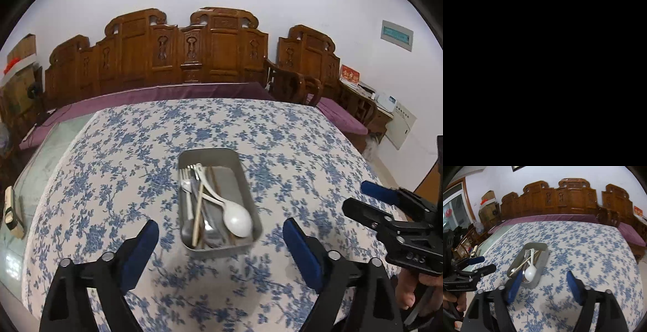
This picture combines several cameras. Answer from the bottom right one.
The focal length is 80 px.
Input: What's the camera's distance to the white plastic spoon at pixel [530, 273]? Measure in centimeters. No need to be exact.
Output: 28
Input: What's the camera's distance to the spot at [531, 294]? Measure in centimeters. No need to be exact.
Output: 25
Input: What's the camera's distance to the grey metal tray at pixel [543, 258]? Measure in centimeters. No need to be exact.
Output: 32
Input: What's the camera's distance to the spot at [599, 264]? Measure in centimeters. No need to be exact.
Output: 28
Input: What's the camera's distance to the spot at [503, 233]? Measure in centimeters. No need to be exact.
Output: 73
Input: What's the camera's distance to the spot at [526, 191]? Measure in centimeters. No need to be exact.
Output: 117
